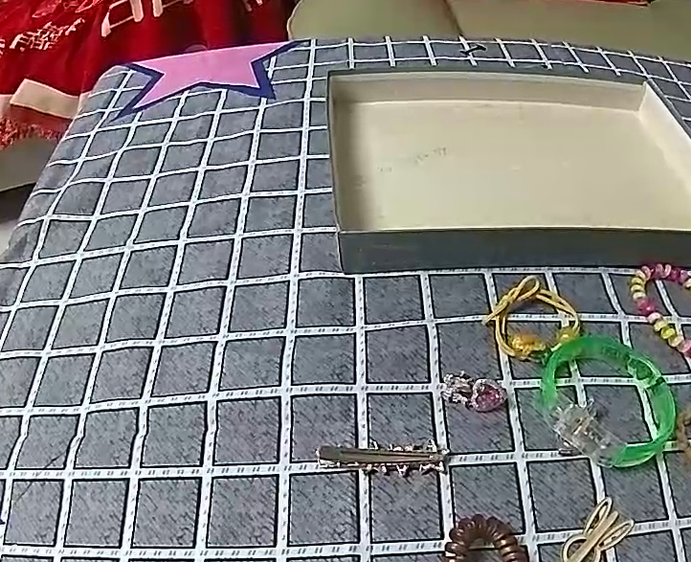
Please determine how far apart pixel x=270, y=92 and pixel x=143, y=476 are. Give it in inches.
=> The distance of pixel x=270, y=92 from pixel x=143, y=476 is about 15 in.
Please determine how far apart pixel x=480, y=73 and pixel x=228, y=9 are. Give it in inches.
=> The distance of pixel x=480, y=73 from pixel x=228, y=9 is about 23 in.
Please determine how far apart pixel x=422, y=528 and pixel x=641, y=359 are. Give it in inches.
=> The distance of pixel x=422, y=528 from pixel x=641, y=359 is about 6 in.
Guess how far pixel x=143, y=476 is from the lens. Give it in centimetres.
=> Looking through the camera, pixel x=143, y=476 is about 28 cm away.
